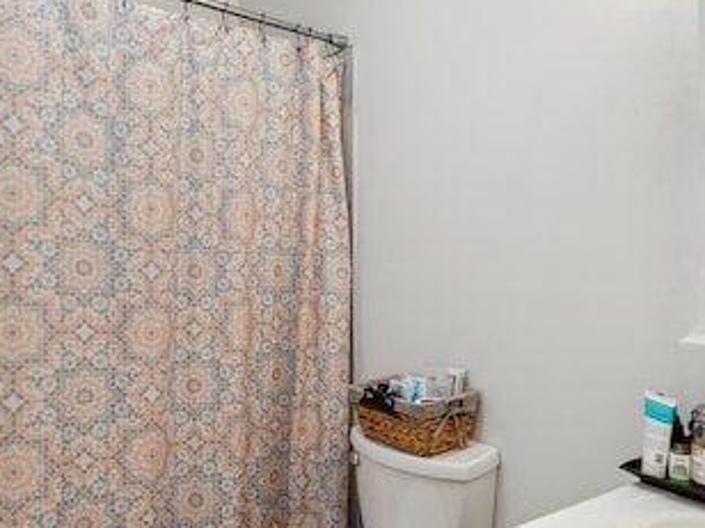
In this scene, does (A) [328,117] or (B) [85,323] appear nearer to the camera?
(B) [85,323]

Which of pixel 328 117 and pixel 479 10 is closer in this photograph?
pixel 479 10

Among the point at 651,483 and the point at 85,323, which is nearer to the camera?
the point at 651,483

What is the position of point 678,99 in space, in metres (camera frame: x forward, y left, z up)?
(1.09, -0.60, 0.30)

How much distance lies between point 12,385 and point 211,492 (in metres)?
0.60

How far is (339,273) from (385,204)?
0.25 m

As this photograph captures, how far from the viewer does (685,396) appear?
42.6 inches

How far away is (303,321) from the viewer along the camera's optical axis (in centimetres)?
185

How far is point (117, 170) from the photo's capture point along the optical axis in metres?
1.58

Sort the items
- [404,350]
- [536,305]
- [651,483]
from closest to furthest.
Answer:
[651,483] → [536,305] → [404,350]

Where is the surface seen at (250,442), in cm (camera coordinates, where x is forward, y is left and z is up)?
(181, 29, -52)

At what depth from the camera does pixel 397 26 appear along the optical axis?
1.73 metres

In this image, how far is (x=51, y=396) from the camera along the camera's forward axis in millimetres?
1490

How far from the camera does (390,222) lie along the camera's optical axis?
1.78 metres

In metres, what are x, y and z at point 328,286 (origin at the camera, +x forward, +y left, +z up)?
(1.85, 0.07, -0.07)

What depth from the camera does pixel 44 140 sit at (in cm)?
148

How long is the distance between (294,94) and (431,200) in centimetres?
56

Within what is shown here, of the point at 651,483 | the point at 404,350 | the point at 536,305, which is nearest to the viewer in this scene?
the point at 651,483

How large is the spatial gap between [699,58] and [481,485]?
3.28ft

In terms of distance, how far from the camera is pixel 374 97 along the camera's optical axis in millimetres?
1833

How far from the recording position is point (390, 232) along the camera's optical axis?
5.85 feet

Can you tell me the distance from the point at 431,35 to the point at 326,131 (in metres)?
0.45

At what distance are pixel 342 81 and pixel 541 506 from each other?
135 cm
